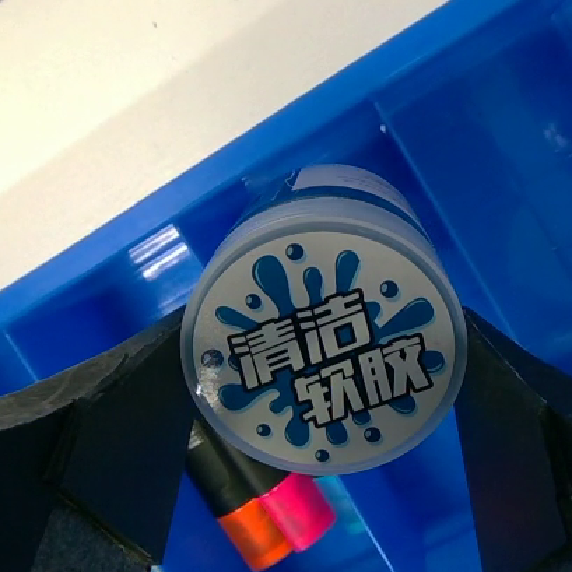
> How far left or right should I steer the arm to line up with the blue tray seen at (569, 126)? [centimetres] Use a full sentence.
The TCP must translate sideways to align with the blue tray seen at (569, 126), by 10.0 centimetres to the right.
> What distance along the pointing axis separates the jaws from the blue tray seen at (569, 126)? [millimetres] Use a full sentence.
The axial distance from the jaws to the blue tray seen at (569, 126) is 108 millimetres.
